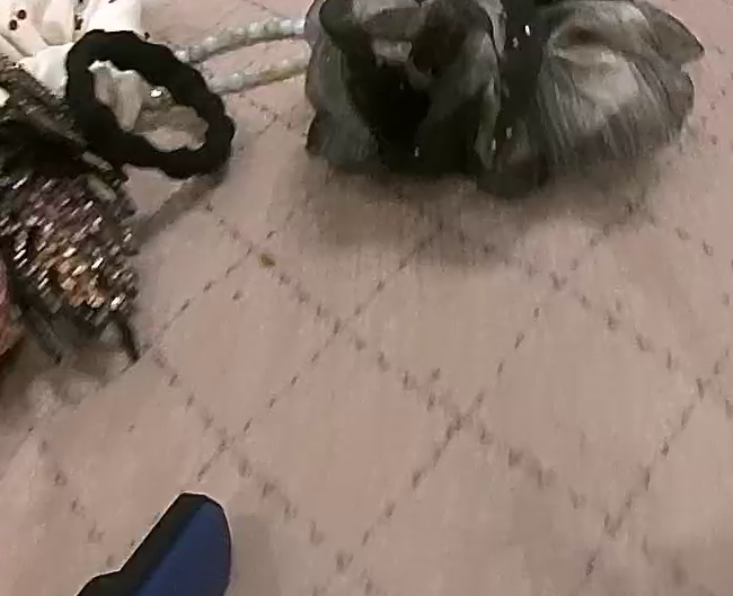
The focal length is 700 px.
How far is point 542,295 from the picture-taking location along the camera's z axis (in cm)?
13.6

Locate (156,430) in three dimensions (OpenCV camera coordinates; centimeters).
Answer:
(-4.4, 2.7, 13.7)

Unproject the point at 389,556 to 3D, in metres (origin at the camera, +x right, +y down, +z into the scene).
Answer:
(0.003, 0.043, 0.111)

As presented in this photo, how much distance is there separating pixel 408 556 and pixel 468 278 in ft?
0.195

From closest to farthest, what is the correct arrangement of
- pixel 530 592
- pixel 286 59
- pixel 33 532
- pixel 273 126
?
1. pixel 530 592
2. pixel 33 532
3. pixel 273 126
4. pixel 286 59

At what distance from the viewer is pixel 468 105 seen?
0.434 ft

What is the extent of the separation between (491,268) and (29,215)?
103 millimetres

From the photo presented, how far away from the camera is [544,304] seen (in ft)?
0.442

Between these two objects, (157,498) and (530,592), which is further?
(157,498)

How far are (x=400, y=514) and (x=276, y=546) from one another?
2.3 cm

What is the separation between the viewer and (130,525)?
0.408 ft

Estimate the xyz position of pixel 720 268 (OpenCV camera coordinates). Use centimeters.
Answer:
(7.3, -0.6, 13.0)

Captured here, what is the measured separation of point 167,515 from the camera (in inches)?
4.09

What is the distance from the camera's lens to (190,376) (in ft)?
0.471

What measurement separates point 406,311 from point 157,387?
5.6cm

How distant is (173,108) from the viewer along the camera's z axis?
21.0cm

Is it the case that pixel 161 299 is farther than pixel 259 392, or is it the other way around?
pixel 161 299

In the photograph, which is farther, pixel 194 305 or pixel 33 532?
pixel 194 305

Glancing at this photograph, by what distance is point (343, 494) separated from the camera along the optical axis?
4.72 inches

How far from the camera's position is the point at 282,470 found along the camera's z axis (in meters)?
0.125

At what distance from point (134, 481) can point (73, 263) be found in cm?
5.0

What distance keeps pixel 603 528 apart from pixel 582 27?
106 millimetres

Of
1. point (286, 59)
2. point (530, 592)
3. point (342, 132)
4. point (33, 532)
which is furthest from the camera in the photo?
point (286, 59)
